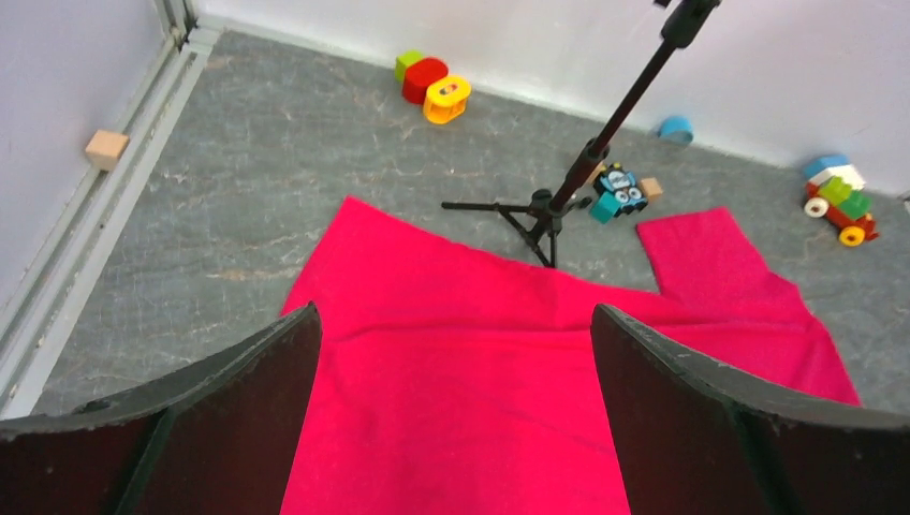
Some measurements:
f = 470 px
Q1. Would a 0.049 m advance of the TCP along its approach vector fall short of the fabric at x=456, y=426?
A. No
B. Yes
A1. B.

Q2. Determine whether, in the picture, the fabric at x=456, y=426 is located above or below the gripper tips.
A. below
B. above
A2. A.

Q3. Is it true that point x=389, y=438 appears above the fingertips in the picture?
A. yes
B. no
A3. B.

